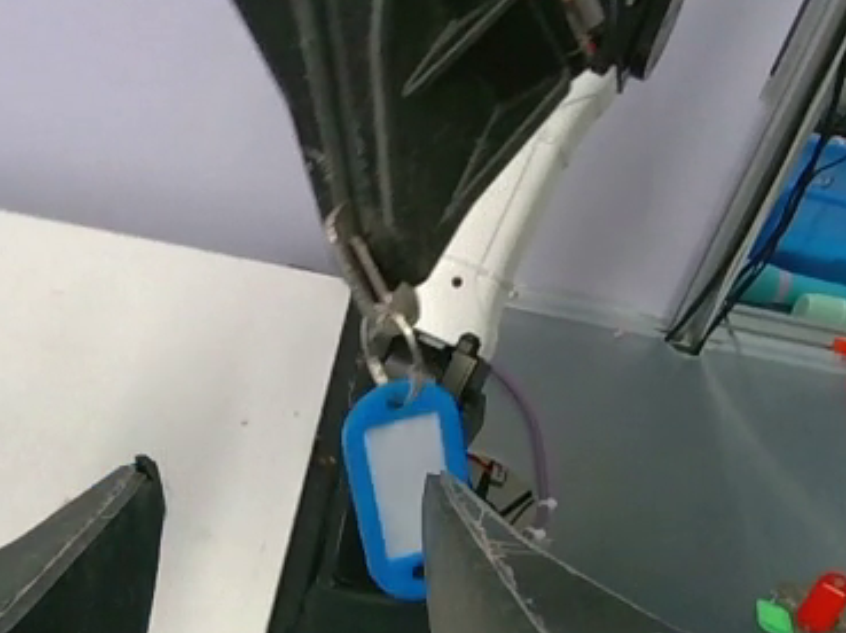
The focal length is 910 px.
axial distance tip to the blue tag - 0.6 inches
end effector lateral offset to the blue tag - right: 0.8 inches
